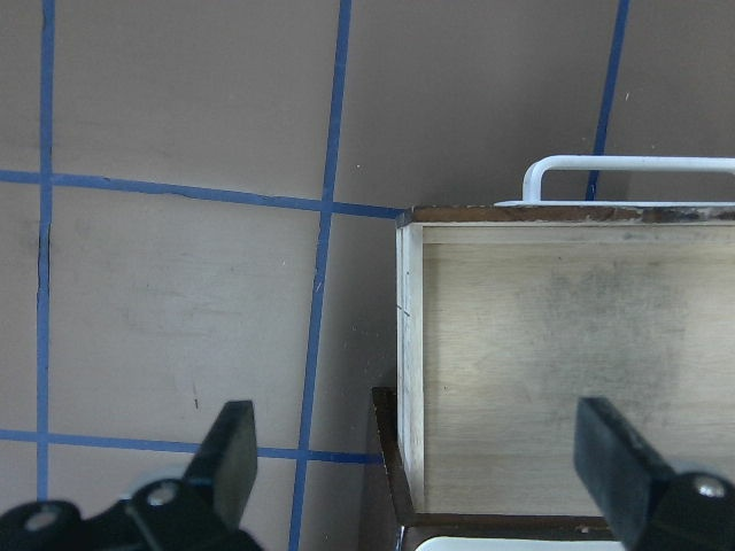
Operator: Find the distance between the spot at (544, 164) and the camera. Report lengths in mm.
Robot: about 342 millimetres
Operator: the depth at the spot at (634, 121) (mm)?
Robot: about 486 millimetres
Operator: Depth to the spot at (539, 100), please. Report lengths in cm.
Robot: about 47.6 centimetres
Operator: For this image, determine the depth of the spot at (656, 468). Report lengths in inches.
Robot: about 4.2 inches
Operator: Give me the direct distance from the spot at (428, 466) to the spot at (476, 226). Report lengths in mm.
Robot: about 176 millimetres
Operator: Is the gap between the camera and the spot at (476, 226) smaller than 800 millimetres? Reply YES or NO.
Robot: YES
